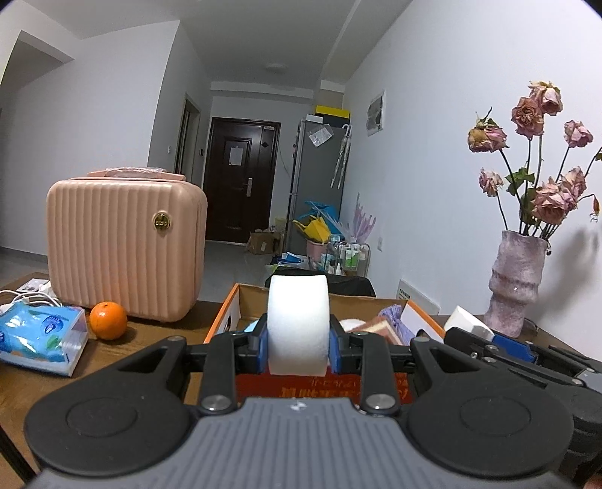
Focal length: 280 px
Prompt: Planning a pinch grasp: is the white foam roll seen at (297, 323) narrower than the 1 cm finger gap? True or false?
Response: false

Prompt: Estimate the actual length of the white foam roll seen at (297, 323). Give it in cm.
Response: 5.1 cm

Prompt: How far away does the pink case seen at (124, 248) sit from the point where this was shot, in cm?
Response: 37.9 cm

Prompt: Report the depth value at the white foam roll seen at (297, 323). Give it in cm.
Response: 12.7 cm

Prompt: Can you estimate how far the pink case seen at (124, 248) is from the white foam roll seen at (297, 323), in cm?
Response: 37.3 cm

